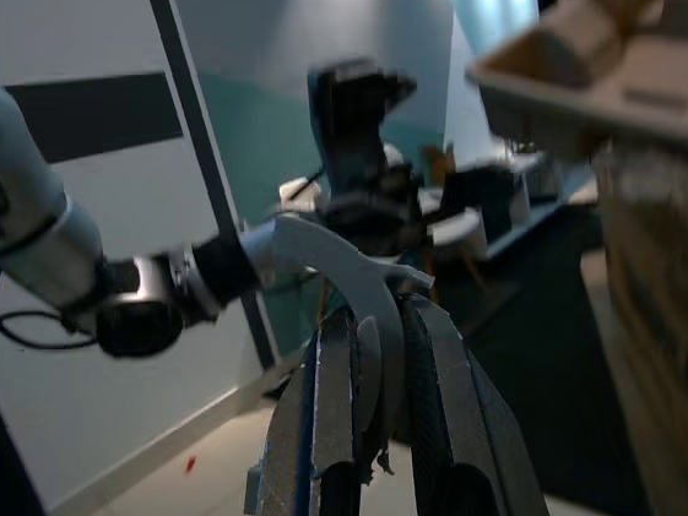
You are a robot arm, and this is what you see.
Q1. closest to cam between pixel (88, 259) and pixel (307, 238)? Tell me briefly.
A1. Of pixel (88, 259) and pixel (307, 238), the lower depth value goes to pixel (307, 238).

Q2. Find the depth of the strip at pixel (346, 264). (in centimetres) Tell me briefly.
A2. Relative to the camera, the strip at pixel (346, 264) sits at a depth of 10.1 cm.

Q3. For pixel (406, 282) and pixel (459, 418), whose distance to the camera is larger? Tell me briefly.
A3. Of pixel (406, 282) and pixel (459, 418), the more remote from the camera is pixel (406, 282).

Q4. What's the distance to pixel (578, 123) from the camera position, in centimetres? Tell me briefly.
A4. The camera is separated from pixel (578, 123) by 26.0 cm.

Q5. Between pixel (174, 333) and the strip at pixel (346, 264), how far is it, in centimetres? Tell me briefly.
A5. The segment joining the strip at pixel (346, 264) and pixel (174, 333) has a length of 30.4 cm.

